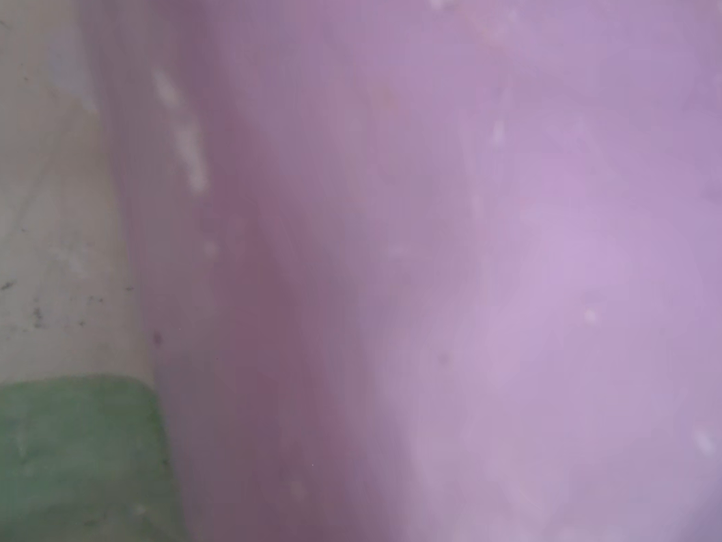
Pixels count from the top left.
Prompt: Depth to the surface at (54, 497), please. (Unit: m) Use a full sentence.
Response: From where the picture was taken, the surface at (54, 497) is about 0.087 meters away.

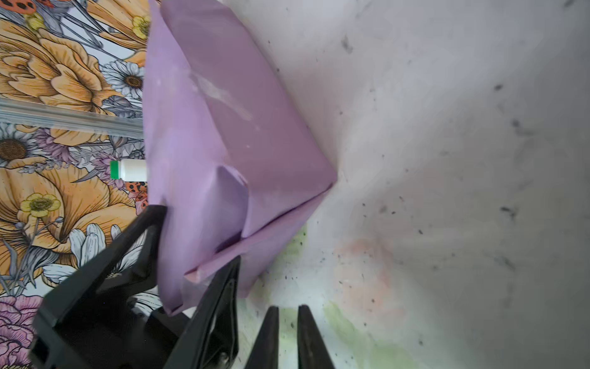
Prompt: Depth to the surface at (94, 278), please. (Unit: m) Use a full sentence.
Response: From where the picture was taken, the surface at (94, 278) is about 0.121 meters away.

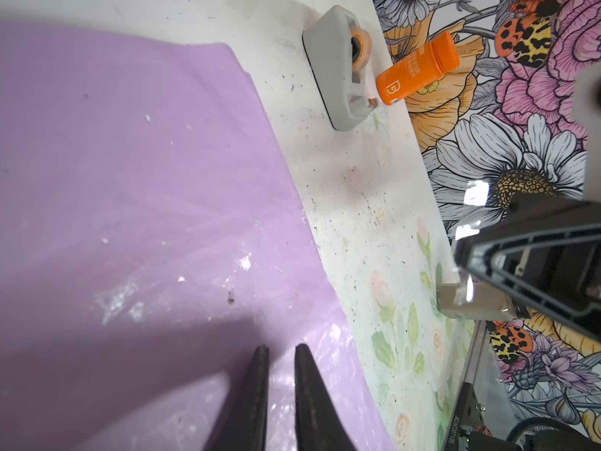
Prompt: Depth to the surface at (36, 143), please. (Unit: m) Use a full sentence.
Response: From where the picture was taken, the surface at (36, 143) is about 0.058 meters away.

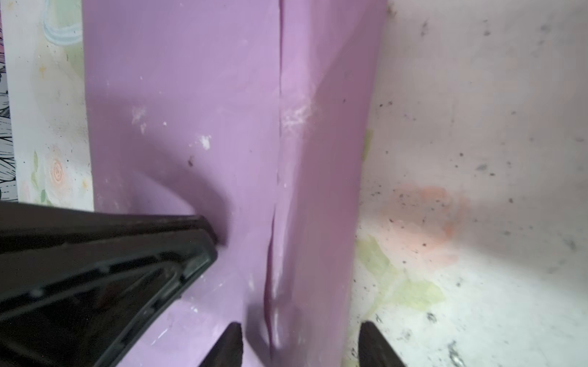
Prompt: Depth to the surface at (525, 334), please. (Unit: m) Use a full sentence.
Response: From where the picture was taken, the surface at (525, 334) is about 0.111 meters away.

